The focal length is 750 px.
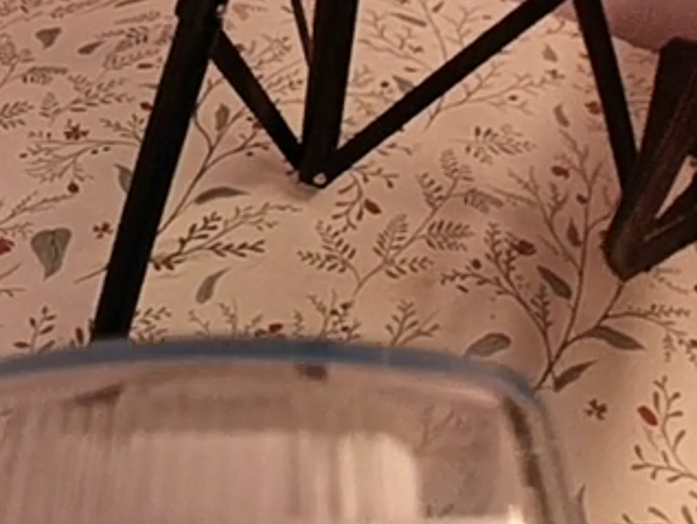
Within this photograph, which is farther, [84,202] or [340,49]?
[84,202]

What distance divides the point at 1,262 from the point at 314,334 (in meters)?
0.149

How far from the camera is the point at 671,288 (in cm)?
37.1

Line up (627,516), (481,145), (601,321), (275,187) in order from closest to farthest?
1. (627,516)
2. (601,321)
3. (275,187)
4. (481,145)

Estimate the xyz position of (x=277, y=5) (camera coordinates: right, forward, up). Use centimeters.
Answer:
(-5.1, 54.8, 19.7)

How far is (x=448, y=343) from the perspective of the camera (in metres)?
0.321

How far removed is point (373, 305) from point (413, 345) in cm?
2.6

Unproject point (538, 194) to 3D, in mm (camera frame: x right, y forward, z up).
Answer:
(107, 412, 39)

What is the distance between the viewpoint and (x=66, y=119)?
1.334ft

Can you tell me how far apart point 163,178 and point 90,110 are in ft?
0.715

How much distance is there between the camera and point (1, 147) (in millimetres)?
382

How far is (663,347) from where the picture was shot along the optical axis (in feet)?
1.113

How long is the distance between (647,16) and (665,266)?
0.346 meters

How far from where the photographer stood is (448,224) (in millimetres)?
380

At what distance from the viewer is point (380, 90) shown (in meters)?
0.469

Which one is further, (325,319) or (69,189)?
(69,189)

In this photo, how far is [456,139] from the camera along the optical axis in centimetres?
43.9

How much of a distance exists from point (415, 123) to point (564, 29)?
0.233 m

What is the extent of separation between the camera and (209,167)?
387mm

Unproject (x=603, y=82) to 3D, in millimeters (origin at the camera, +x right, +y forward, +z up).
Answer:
(120, 332, 85)

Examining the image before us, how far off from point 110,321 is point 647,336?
247 mm

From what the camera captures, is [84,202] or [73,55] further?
[73,55]

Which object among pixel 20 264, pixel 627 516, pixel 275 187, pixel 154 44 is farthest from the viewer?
pixel 154 44
